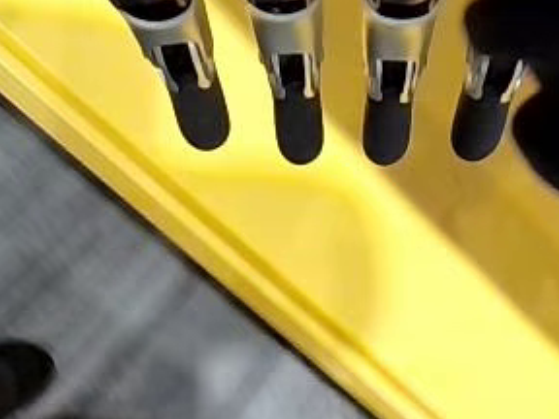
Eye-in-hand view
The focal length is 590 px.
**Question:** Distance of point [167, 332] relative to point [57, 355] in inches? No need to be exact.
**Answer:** 4 in.

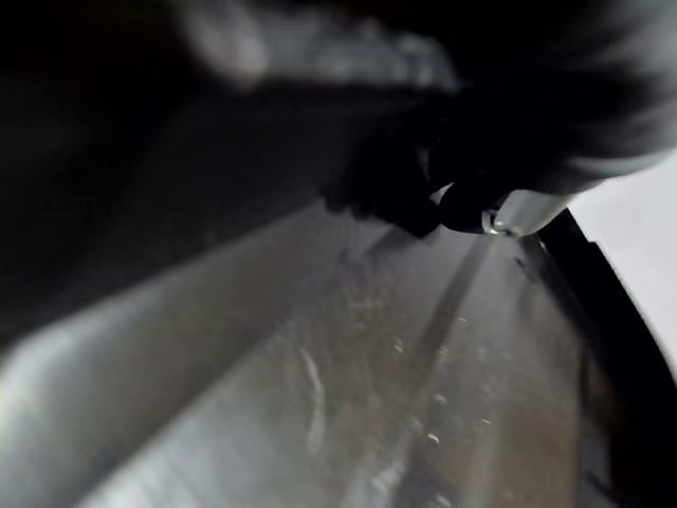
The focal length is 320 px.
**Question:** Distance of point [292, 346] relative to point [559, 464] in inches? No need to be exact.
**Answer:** 6 in.

